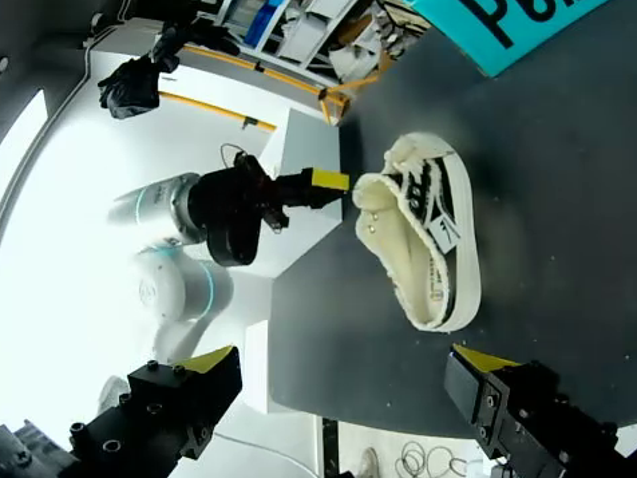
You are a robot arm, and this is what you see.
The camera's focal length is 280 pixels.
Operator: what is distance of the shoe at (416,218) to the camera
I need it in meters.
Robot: 0.261 m.
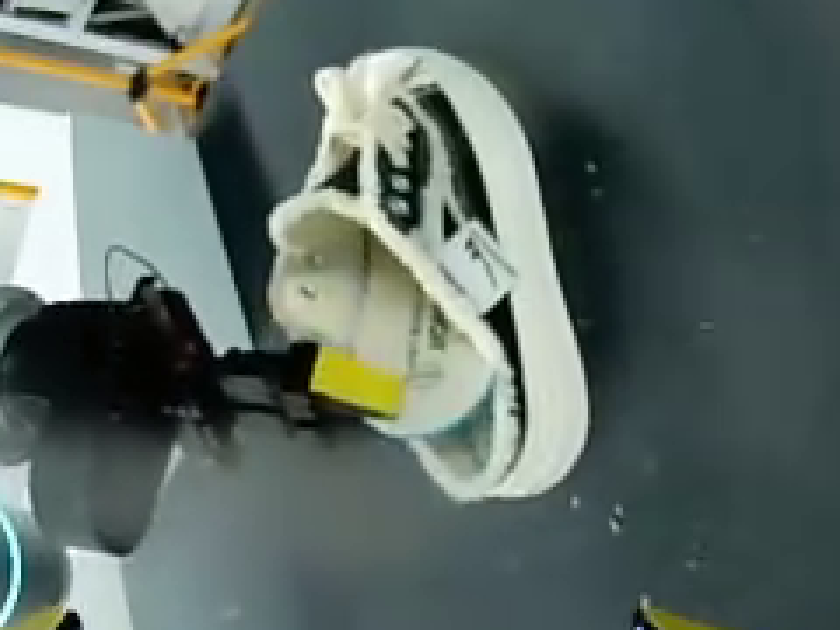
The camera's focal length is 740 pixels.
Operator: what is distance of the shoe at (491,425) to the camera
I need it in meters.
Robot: 0.307 m.
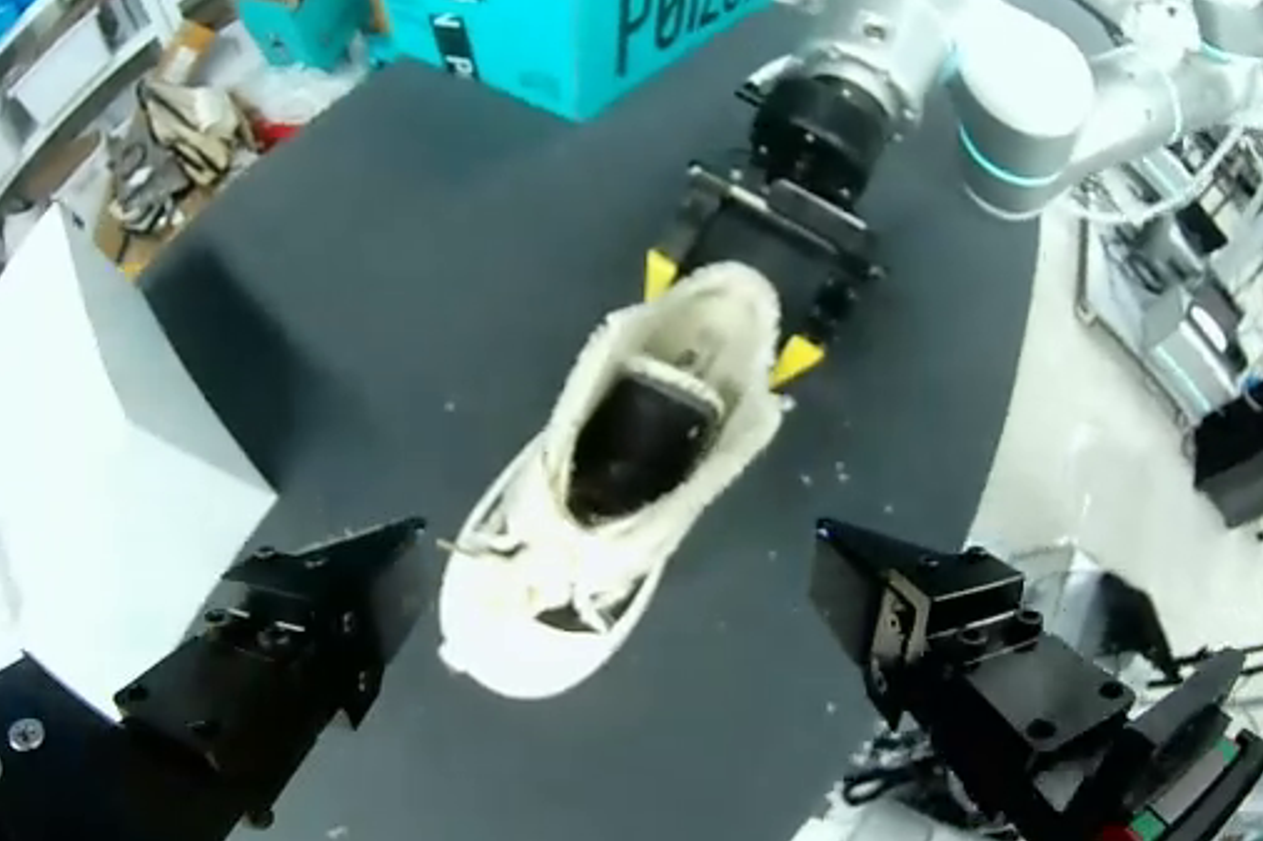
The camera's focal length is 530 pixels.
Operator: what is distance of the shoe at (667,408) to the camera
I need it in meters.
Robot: 0.232 m.
